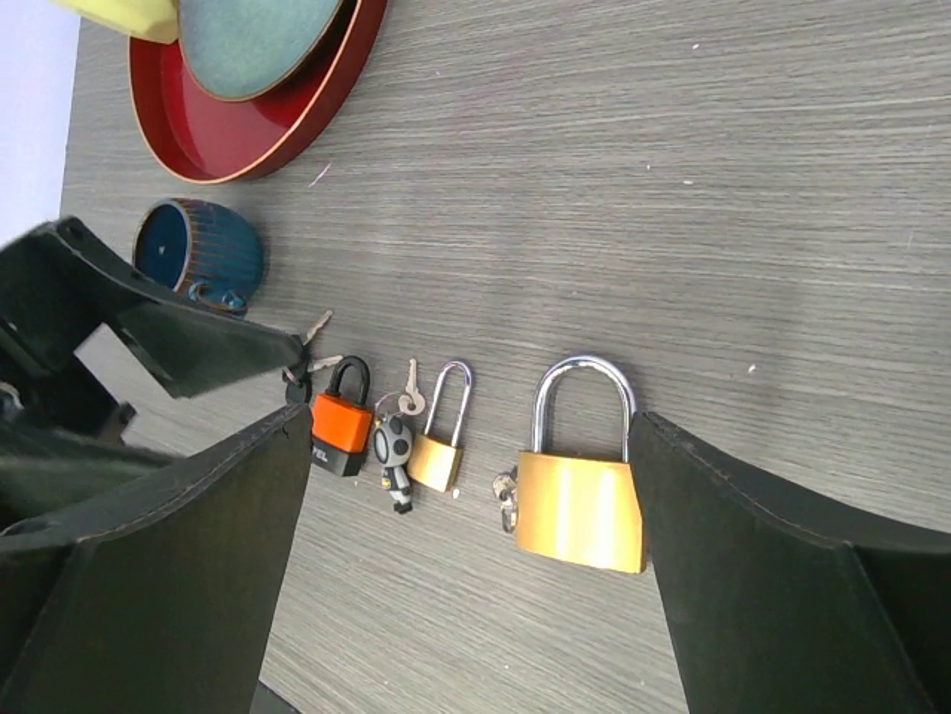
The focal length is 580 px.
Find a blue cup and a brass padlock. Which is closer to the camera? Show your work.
Blue cup: pixel (196, 246), depth ~ 38.9 cm
Brass padlock: pixel (434, 461), depth ~ 33.1 cm
Comparison: 33.1 < 38.9
Answer: brass padlock
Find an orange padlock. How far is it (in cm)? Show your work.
Position in the image: (342, 420)
Edges: (342, 359), (342, 475)
Size in the image = 475 - 359 = 116 px
Actual size ~ 7.4 cm
Distance from the camera = focal length * actual size / size in the image = 580 * 7.4 / 116 = 37.0 cm
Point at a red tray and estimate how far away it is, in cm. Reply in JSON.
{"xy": [210, 140], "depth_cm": 47.8}
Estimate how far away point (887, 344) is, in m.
0.227
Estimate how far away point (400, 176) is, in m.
0.367
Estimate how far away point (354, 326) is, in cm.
38.5
